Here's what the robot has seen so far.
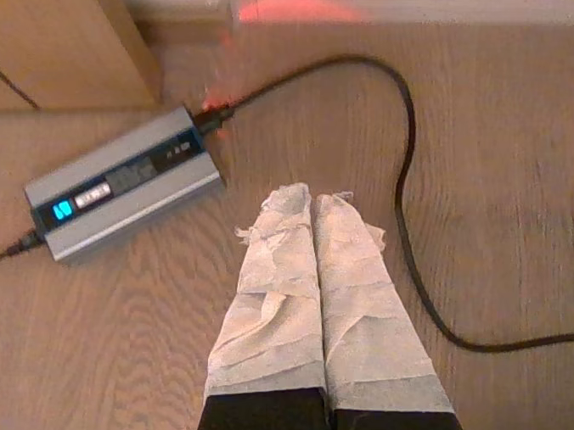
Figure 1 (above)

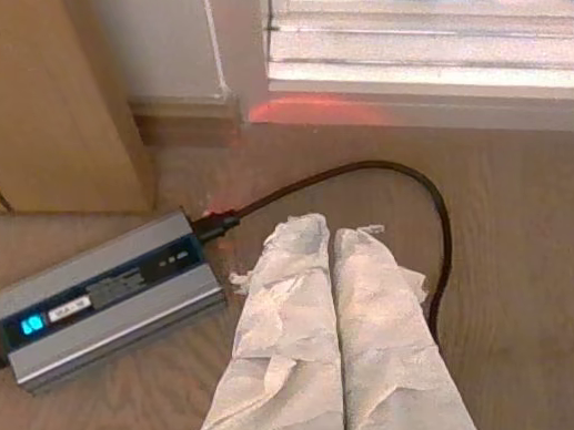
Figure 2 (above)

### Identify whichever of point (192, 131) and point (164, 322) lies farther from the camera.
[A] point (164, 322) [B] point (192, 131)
[B] point (192, 131)

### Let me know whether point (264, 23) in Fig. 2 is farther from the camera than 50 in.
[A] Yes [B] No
[B] No

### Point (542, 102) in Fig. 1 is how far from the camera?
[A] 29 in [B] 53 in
[A] 29 in

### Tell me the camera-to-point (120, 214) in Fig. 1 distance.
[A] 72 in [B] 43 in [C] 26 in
[C] 26 in

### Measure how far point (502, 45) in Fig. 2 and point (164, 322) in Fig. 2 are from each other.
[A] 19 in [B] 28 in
[A] 19 in

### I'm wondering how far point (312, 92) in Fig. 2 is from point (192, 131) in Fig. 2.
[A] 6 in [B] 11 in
[A] 6 in

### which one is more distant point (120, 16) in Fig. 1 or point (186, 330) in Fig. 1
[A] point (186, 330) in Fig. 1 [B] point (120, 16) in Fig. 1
[A] point (186, 330) in Fig. 1

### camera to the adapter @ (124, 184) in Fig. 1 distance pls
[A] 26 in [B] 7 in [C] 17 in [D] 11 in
[A] 26 in

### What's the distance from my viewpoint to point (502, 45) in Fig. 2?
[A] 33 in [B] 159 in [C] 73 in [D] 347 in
[A] 33 in

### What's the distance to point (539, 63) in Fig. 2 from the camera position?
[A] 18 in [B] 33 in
[B] 33 in

